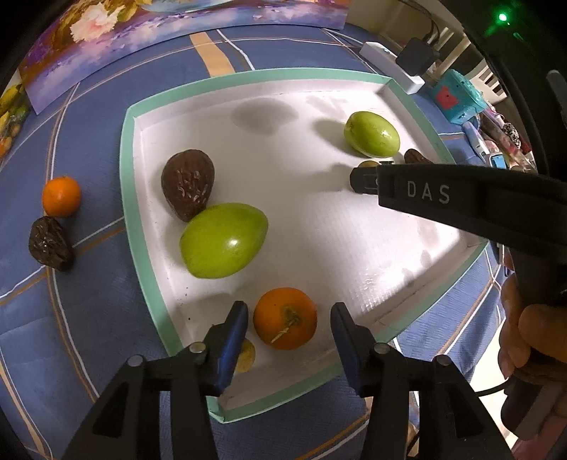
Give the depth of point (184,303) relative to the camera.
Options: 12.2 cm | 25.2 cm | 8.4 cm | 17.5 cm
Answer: 12.2 cm
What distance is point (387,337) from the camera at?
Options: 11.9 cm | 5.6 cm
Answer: 11.9 cm
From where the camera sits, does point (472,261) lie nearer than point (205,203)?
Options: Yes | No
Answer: No
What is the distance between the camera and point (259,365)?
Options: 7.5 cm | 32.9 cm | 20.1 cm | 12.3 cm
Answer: 12.3 cm
